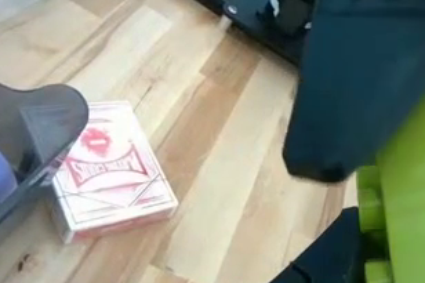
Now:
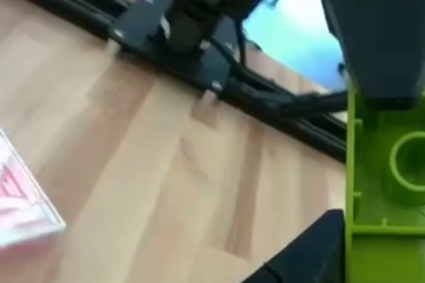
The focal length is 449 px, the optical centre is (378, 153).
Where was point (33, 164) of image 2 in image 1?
[153, 138]
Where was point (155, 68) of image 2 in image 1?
[261, 46]
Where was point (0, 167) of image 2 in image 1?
[127, 143]
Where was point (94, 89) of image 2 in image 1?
[207, 64]
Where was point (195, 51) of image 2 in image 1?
[299, 31]
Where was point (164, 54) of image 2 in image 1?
[271, 33]
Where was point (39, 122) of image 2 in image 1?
[159, 96]
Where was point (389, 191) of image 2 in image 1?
moved
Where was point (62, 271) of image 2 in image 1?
[172, 246]
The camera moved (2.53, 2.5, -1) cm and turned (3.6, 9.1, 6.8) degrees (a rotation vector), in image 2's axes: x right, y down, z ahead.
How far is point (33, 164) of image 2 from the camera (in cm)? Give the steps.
Match in image 1: (153, 138)
Lens distortion: too large to triangulate
Depth by eye ≈ 32.0 cm
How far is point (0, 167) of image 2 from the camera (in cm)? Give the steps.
Match in image 1: (127, 143)
Lens distortion: too large to triangulate
Depth by eye ≈ 28.3 cm
